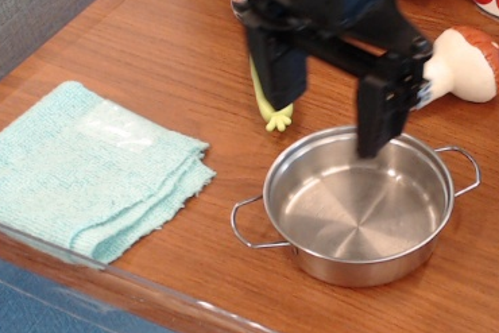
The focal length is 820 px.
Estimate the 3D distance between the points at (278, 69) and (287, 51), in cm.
1.0
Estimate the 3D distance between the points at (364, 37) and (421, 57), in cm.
2.5
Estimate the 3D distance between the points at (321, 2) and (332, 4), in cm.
0.6
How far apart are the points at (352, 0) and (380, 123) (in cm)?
5.2
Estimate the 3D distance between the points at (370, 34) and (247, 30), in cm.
6.8
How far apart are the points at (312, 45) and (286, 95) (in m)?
0.043
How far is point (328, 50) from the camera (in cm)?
35.4
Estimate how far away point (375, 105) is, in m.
0.339
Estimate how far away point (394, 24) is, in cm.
33.2
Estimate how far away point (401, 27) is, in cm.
33.1
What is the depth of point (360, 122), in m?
0.352
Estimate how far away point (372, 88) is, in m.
0.333
